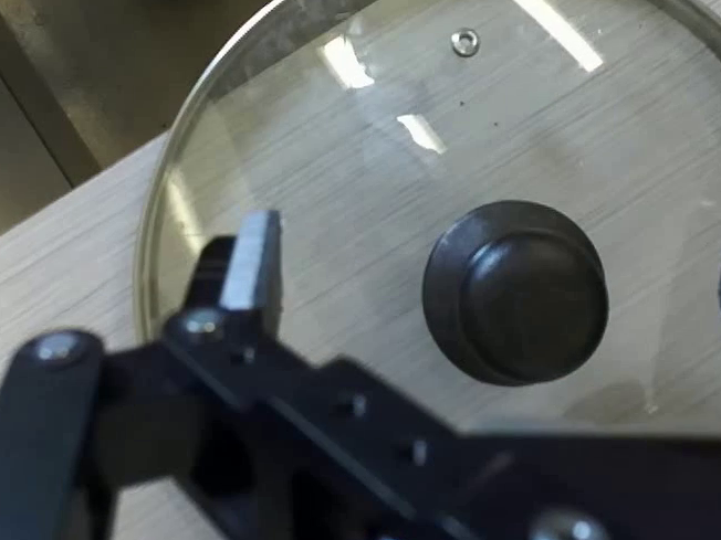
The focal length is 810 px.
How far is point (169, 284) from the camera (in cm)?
29.1
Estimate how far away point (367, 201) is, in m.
0.295
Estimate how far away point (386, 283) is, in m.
0.294
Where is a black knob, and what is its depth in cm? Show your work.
Pixel: (533, 304)
Endpoints: (498, 201), (529, 384)
Apparent size = √((529 - 498)² + (384 - 201)²) = 186 px
Real size ≈ 5.7 cm
Distance from the camera = focal length × real size / apparent size = 810 × 5.7 / 186 = 24.8 cm
